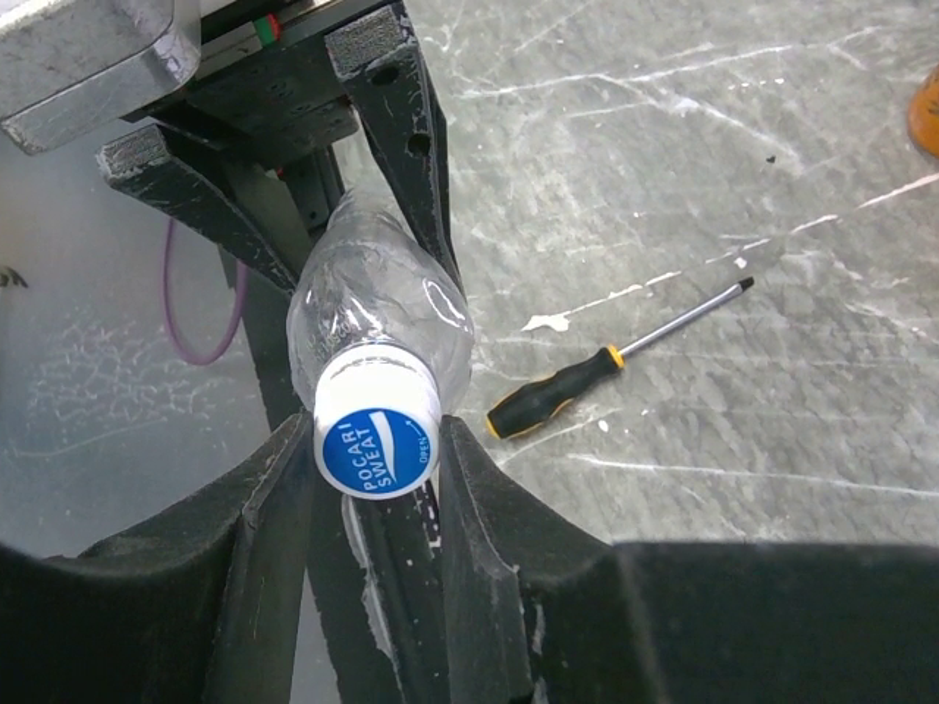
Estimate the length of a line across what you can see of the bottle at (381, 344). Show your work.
Real size ≈ 5.7 cm
Edges: (289, 344), (473, 344)
Size in the image = 473 − 289 = 184 px
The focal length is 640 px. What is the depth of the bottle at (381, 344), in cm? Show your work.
Depth = focal length × real size / size in the image = 640 × 5.7 / 184 = 19.8 cm
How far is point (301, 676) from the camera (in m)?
0.062
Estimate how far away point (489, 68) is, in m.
0.507
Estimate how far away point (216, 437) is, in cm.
55.5
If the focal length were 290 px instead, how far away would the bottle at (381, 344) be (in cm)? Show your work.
Depth = focal length × real size / size in the image = 290 × 5.7 / 184 = 9.0 cm
